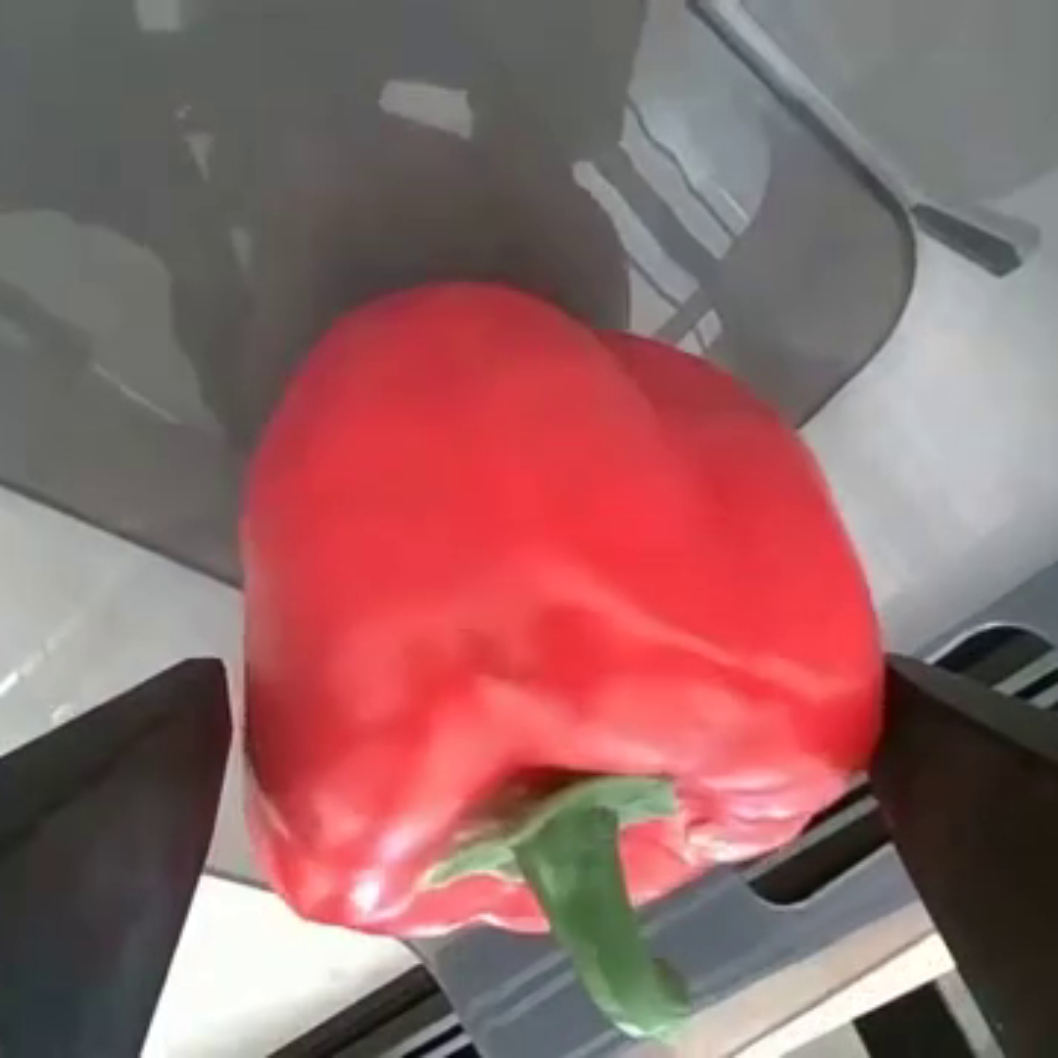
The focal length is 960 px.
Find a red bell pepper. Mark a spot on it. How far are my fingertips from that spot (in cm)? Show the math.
Where the fingertips would meet: at (547, 695), depth ~ 10.9 cm
Red bell pepper: at (556, 601), depth ~ 9.0 cm
Forward = object depth - fingertip depth = 9.0 - 10.9 = -1.9 cm
Right of the fingertips ~ -0.1 cm
Down from the fingertips ~ -1.2 cm
Total distance = sqrt(forward**2 + right**2 + down**2) = sqrt((-1.9)**2 + (-0.1)**2 + (-1.2)**2) = 2.2 cm
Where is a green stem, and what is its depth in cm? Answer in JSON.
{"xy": [583, 900], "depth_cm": 9.5}
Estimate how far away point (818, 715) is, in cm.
9.5
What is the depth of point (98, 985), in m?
0.075
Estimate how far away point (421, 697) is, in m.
0.090
